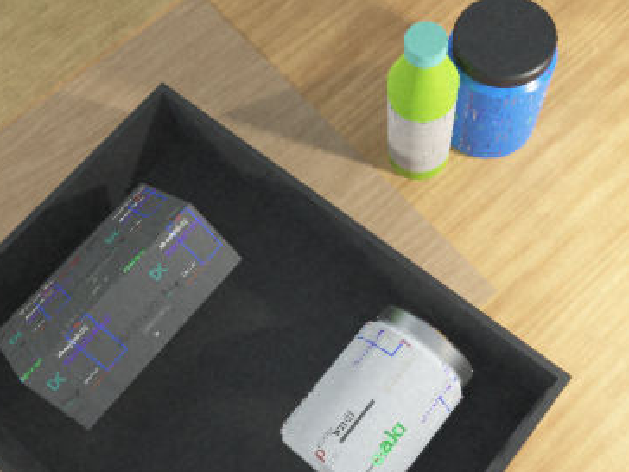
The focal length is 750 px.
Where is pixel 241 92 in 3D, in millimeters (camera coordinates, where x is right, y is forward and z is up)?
(-70, 714, 136)

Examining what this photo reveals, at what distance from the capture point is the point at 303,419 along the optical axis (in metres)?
0.51

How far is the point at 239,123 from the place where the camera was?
0.70m

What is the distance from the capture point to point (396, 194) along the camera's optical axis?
65.8 cm

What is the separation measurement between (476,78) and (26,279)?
1.319 feet

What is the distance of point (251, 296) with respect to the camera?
63.2cm

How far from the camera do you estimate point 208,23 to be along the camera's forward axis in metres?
0.75

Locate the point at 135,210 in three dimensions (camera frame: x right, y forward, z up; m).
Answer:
(-0.141, 0.595, 0.020)

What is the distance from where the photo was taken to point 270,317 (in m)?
0.62

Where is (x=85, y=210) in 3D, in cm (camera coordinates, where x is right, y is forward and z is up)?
(-19.6, 64.4, 2.2)

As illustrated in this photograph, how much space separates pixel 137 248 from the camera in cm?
54.6

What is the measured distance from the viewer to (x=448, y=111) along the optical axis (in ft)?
1.88

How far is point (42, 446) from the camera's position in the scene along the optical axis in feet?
1.97
